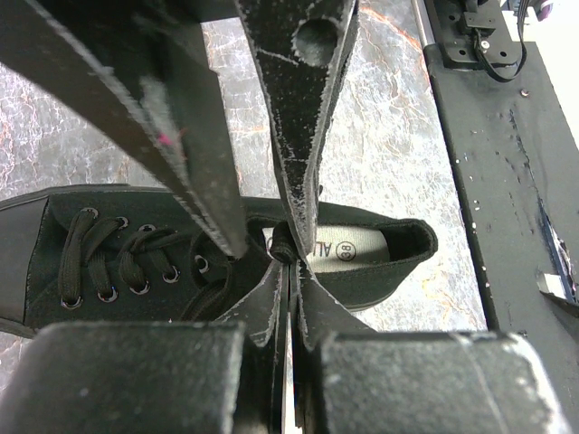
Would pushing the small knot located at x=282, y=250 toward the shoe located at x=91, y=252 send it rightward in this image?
no
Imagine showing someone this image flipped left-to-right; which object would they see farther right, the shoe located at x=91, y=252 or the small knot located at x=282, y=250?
the shoe
